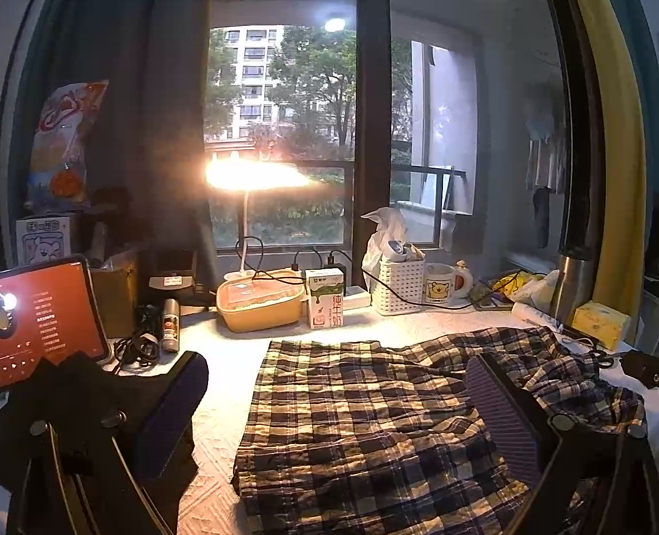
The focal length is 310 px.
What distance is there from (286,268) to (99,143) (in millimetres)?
540

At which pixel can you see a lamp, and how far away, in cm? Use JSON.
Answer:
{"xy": [250, 177], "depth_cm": 48.7}

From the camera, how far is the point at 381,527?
18.2 centimetres

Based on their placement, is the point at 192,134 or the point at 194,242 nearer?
the point at 192,134

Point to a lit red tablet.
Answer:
[36,318]

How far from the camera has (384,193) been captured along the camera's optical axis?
0.705 metres

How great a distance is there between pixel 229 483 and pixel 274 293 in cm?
36.2

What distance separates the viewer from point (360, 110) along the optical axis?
656 millimetres

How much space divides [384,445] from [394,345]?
272mm

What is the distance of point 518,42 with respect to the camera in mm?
1426

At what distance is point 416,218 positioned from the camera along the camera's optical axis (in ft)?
8.703

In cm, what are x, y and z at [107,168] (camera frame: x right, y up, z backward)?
(-49.5, 21.8, -52.2)

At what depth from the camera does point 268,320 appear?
1.792 ft

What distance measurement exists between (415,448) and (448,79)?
2865 millimetres

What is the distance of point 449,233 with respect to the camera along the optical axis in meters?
2.319

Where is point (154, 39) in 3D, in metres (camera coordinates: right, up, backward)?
(-0.339, 0.436, -0.388)

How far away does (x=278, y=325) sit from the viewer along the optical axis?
57.2 cm

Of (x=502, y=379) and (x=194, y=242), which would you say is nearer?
(x=502, y=379)
